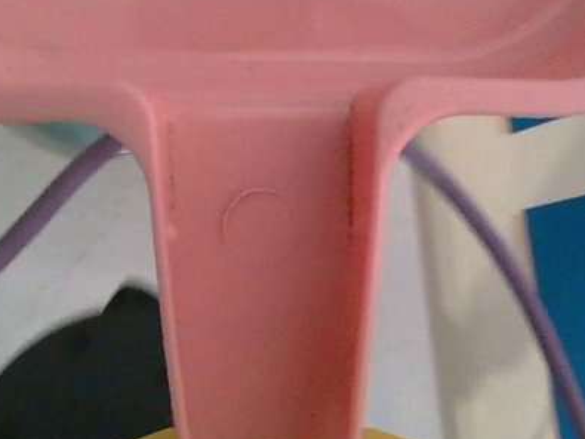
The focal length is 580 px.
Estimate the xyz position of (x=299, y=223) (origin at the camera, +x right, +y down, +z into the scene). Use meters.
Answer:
(0.001, 0.000, 0.068)

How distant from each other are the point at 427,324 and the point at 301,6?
29.82 inches

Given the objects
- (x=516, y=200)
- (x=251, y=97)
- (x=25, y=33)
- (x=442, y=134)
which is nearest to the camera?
(x=251, y=97)

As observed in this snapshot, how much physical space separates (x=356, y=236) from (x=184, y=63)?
4.3 cm

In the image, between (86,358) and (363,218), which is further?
(86,358)

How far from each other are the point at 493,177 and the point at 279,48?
803 mm

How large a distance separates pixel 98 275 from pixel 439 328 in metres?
0.539

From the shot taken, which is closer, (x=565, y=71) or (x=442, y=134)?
(x=565, y=71)

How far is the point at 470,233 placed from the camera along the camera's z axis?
2.804 ft

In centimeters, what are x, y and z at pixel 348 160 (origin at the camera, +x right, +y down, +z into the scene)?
(0.6, -0.7, 6.7)

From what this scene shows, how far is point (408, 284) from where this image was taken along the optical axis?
31.21 inches

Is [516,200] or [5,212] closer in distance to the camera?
[5,212]

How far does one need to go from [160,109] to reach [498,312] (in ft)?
2.680

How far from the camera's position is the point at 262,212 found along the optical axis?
67 mm

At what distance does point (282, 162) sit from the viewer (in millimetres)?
66

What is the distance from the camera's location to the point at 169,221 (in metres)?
0.064

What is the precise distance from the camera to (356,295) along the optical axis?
6.9 cm

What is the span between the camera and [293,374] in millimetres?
71

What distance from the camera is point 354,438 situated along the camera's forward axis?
7.0cm

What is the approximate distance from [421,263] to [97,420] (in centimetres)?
73.6

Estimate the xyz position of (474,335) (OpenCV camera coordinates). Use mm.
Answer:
(256, 165, 828)

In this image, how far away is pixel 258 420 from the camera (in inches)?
2.80

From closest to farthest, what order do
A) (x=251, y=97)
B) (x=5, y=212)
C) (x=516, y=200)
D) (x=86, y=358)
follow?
1. (x=251, y=97)
2. (x=86, y=358)
3. (x=5, y=212)
4. (x=516, y=200)
